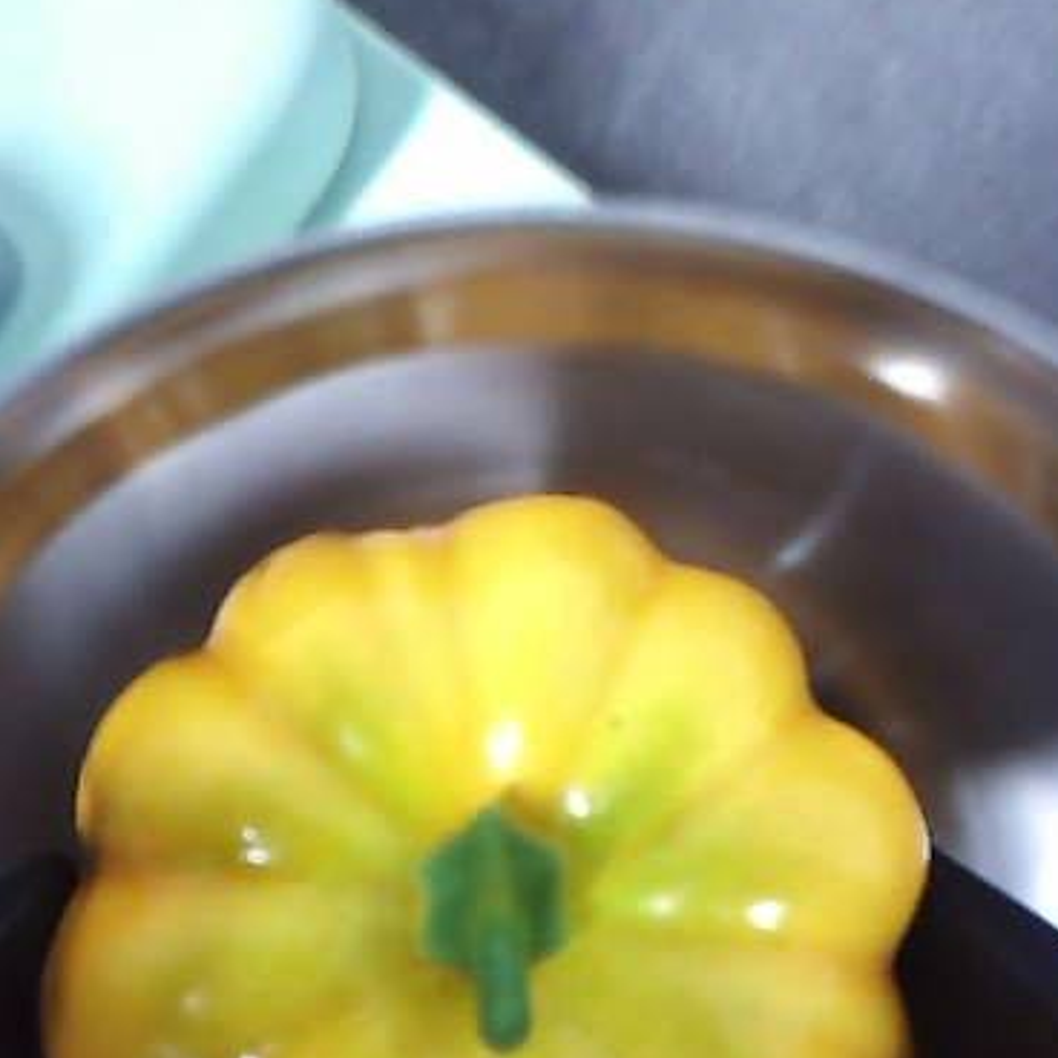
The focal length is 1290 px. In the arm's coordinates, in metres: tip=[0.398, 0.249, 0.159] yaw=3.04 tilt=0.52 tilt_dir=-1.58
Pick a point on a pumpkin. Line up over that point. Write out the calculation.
Pumpkin: at (498, 886)
Where the gripper would land: (487, 890)
Gap right in the picture ≈ 0.002 m
Gap up in the picture ≈ 0.003 m
Picture right, in the arm's axes = (cos(yaw), sin(yaw)) = (cos(3.04), sin(3.04)) = (-0.995, 0.101)
Picture up, in the arm's axes = (-sin(yaw), cos(yaw)) = (-0.101, -0.995)
Move = gap right * picture right + gap up * picture up = 0.002 * (-0.995, 0.101) + 0.003 * (-0.101, -0.995) = (-0.002, -0.003) m
Target = tip + move = (0.398, 0.249) + (-0.002, -0.003) = (0.396, 0.246) m
Length of the move = sqrt((-0.002)^2 + (-0.003)^2) = 0.004 m
Already lined up (within 0.02 m)? 0.004 < 0.02, so yes
